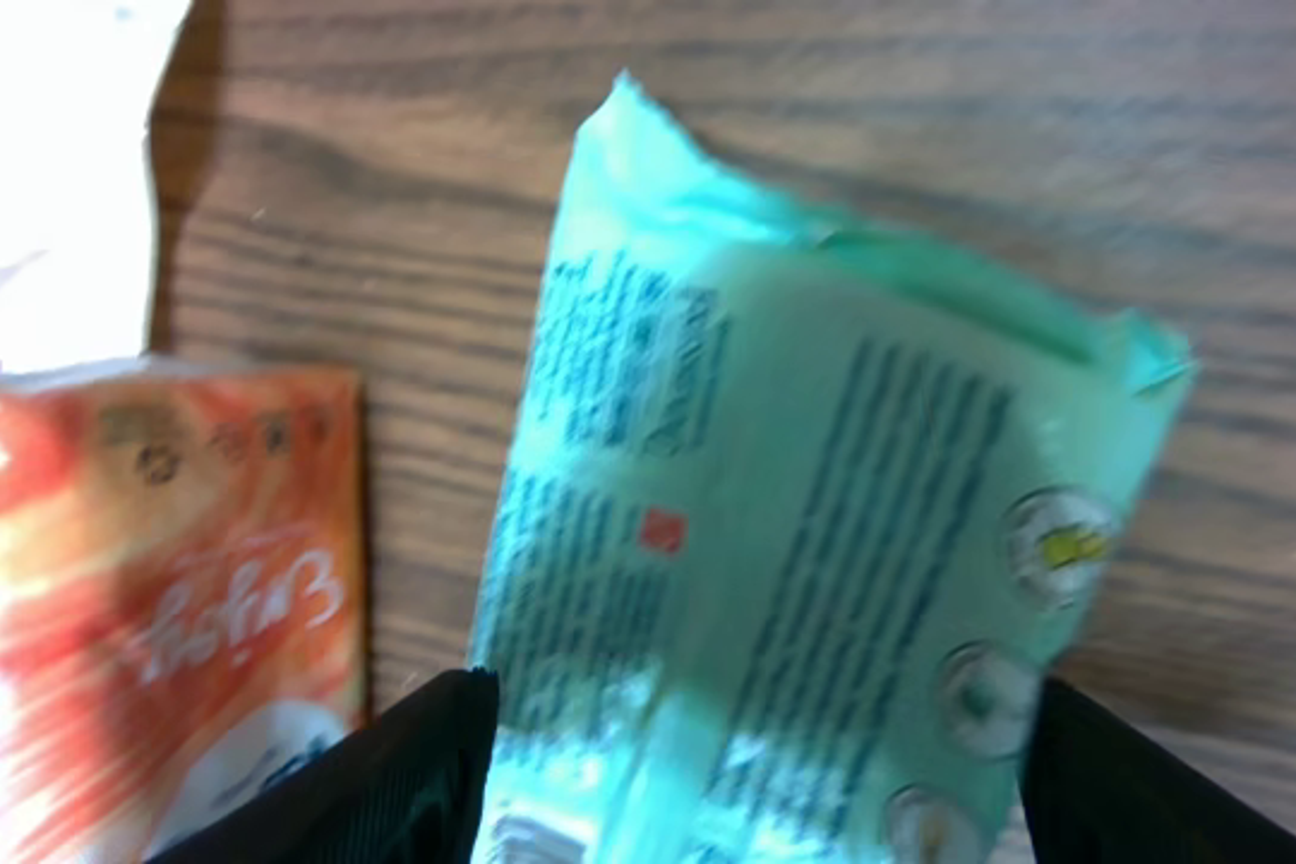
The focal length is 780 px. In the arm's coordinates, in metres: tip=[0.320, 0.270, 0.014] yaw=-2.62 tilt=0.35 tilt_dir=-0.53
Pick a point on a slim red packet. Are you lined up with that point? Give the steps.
Slim red packet: pixel (181, 584)
Going straight down, the gripper lands at: (785, 644)
Error right in the picture ~ -0.070 m
Error up in the picture ~ 0.015 m
Picture right, in the arm's axes = (cos(yaw), sin(yaw)) = (cos(-2.62), sin(-2.62)) = (-0.867, -0.498)
Picture up, in the arm's axes = (-sin(yaw), cos(yaw)) = (0.498, -0.867)
Move = error right * picture right + error up * picture up = -0.070 * (-0.867, -0.498) + 0.015 * (0.498, -0.867) = (0.068, 0.022) m
Goal = tip + move = (0.320, 0.270) + (0.068, 0.022) = (0.388, 0.292) m
Distance to move = sqrt(0.068**2 + 0.022**2) = 0.071 m
Lined up (within 0.02 m)? 0.071 >= 0.02, so no
